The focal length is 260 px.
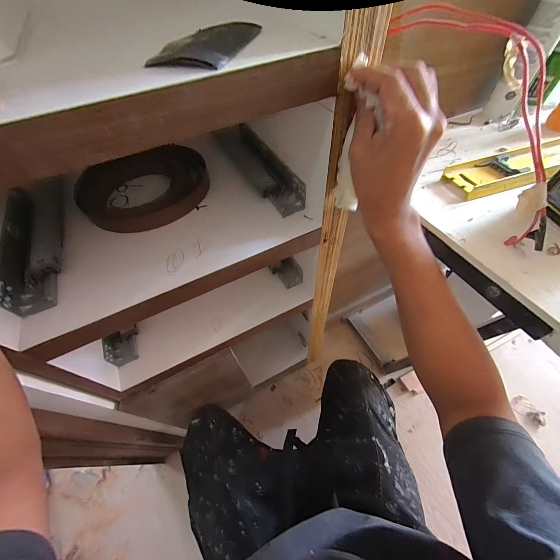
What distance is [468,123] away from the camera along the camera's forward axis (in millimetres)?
458

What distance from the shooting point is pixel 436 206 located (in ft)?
1.079

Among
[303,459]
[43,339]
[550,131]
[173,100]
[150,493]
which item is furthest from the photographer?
[150,493]

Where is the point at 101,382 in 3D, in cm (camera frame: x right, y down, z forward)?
(-31.6, 18.2, 45.4)

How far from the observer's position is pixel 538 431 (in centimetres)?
82.8

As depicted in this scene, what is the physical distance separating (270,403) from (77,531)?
64.7 centimetres

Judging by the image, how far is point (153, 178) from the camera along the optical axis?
49.7 cm

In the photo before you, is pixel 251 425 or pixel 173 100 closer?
pixel 173 100

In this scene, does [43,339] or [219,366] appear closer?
[43,339]

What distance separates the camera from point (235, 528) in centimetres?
48.3

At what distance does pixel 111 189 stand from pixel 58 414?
0.388 m

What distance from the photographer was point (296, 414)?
87.4cm

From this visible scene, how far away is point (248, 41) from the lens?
0.239 meters

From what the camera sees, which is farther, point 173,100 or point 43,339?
point 43,339

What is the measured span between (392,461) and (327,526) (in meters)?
0.199

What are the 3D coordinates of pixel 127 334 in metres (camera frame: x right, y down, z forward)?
(-0.316, 0.112, 0.528)

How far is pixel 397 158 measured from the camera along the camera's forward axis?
0.232 m

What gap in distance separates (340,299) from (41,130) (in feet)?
2.705

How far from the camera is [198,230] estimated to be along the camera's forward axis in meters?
0.412

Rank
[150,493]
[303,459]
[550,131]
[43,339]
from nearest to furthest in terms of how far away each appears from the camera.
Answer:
[43,339]
[550,131]
[303,459]
[150,493]

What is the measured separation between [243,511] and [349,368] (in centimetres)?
37.6

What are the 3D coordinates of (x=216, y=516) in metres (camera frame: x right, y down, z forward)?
(-0.126, 0.465, 0.502)

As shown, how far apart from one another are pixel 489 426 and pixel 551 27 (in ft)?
1.784
